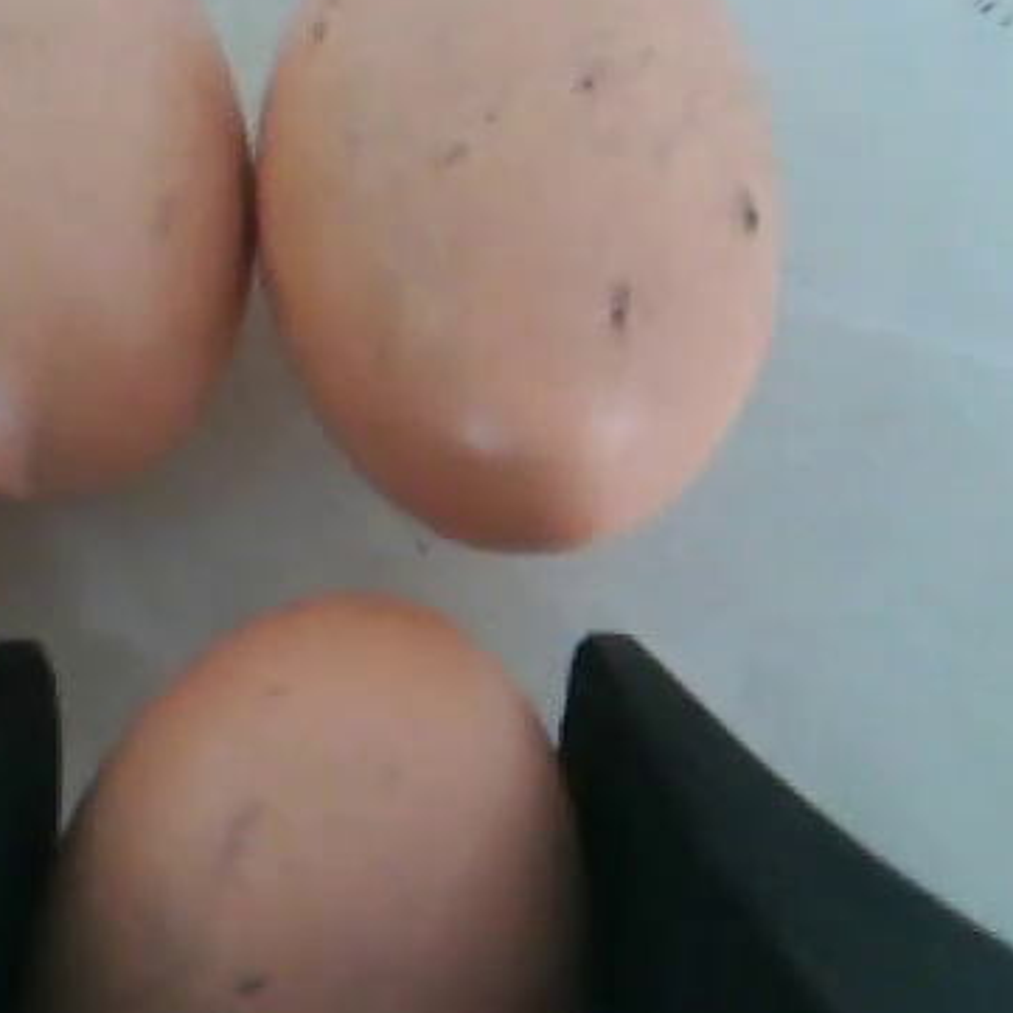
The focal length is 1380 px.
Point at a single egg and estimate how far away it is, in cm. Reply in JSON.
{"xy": [310, 933], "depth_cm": 8.8}
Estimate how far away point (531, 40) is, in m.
0.10
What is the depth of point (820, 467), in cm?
14.1
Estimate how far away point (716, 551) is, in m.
0.14
